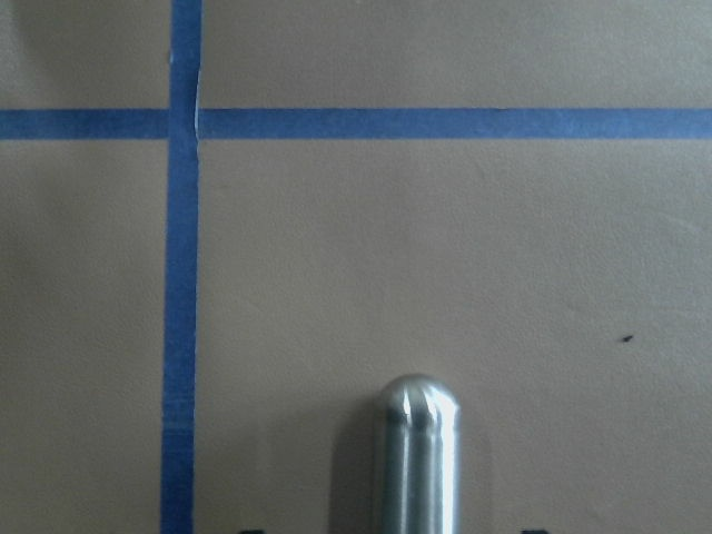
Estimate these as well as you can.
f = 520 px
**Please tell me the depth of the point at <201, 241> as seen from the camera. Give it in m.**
Around 0.160m

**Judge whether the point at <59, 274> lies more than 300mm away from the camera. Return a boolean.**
False

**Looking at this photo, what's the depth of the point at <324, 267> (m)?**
Around 0.160m

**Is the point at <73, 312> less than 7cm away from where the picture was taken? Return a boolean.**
False

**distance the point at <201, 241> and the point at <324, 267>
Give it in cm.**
Around 3.9cm

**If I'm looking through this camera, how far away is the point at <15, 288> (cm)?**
Around 15.9cm

